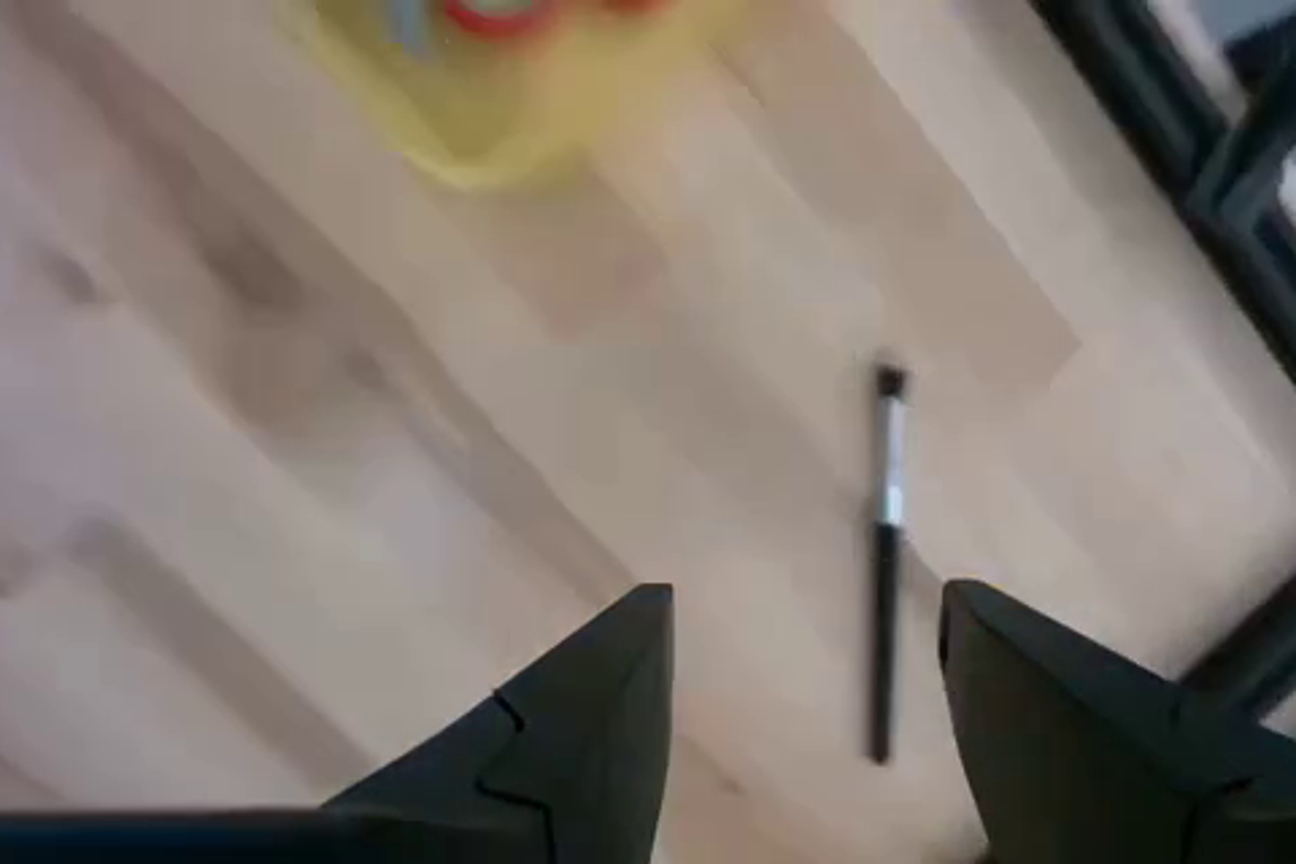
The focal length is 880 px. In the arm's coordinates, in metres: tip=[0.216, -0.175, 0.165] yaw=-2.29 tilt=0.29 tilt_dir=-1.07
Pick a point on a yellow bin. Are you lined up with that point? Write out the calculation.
Yellow bin: at (492, 109)
Where the gripper would land: (721, 496)
Error right in the image ≈ -0.069 m
Error up in the image ≈ 0.118 m
Image right, in the arm's axes = (cos(yaw), sin(yaw)) = (cos(-2.29), sin(-2.29)) = (-0.659, -0.752)
Image up, in the arm's axes = (-sin(yaw), cos(yaw)) = (0.752, -0.659)
Move = error right × image right + error up × image up = -0.069 × (-0.659, -0.752) + 0.118 × (0.752, -0.659) = (0.134, -0.026) m
New position = tip + move = (0.216, -0.175) + (0.134, -0.026) = (0.350, -0.201) m
Length of the move = √(0.134² + (-0.026)²) = 0.136 m
Lined up (within 0.02 m)? 0.136 ≥ 0.02, so no
